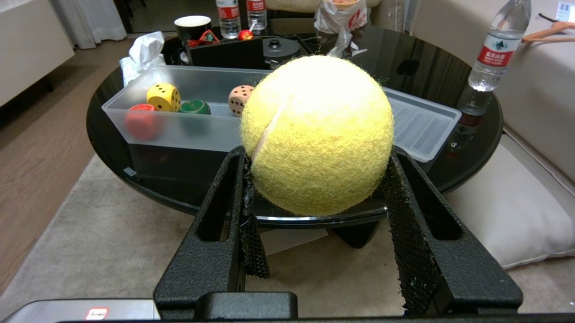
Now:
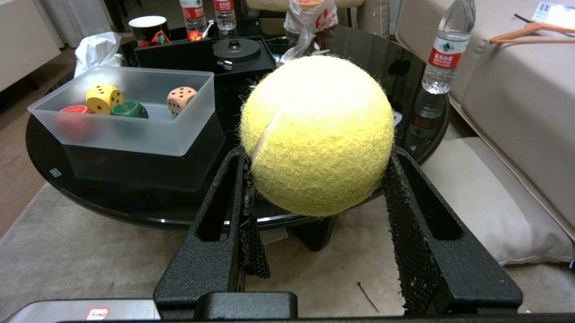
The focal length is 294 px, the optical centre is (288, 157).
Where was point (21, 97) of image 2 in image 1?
[37, 99]
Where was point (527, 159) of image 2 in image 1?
[562, 155]
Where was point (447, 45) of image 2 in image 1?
[501, 44]
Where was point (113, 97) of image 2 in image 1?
[173, 96]
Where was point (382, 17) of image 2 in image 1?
[397, 17]
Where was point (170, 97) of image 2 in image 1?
[232, 95]
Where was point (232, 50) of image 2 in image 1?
[273, 49]
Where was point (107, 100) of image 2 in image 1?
[168, 99]
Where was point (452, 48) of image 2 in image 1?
[505, 46]
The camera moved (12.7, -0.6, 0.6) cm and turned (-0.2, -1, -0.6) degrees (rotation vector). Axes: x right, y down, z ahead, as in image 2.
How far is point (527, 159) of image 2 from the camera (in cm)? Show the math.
Match in image 1: (562, 155)
Lens distortion: small
With the camera's turn undone = (562, 155) rotated by (0.2, 1, 0.6) degrees = (572, 157)
Shift in x = 572 - 527 = 45 px
Pixels from centre = 572 - 288 = 284 px
Depth = (focal length * move right - pixels from centre * move ahead) / shift = (294 * 12.7 - 284 * 0.6) / 45 = (3733.8 - 170.4) / 45 = 3563.4 / 45 = 79.2 cm
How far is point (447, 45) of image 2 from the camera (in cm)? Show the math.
Match in image 1: (501, 44)
Lens distortion: small
With the camera's turn undone = (501, 44) rotated by (0.2, 1, 0.6) degrees = (510, 44)
Shift in x = 510 - 447 = 63 px
Pixels from centre = 510 - 288 = 222 px
Depth = (focal length * move right - pixels from centre * move ahead) / shift = (294 * 12.7 - 222 * 0.6) / 63 = (3733.8 - 133.2) / 63 = 3600.6 / 63 = 57.2 cm
